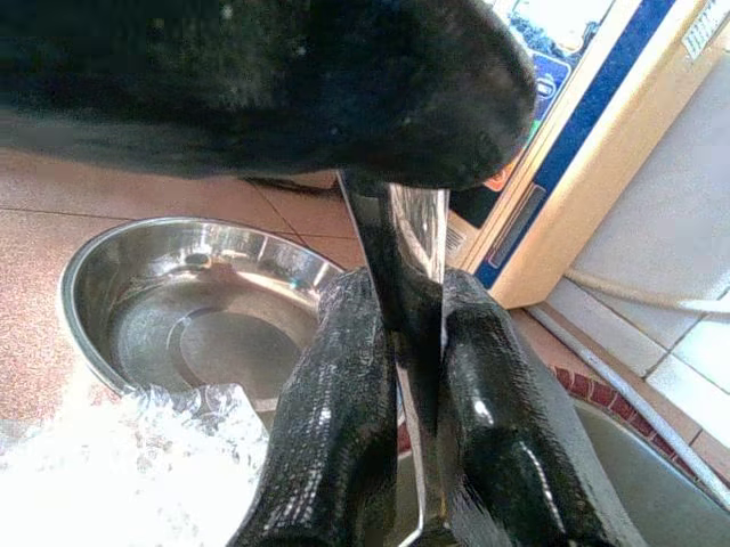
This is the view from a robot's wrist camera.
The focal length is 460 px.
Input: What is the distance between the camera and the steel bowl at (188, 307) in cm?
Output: 23.6 cm
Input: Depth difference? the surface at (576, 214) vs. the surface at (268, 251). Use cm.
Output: 6.1 cm
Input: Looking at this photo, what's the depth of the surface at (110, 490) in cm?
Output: 11.5 cm
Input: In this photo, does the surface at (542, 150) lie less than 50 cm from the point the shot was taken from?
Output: yes
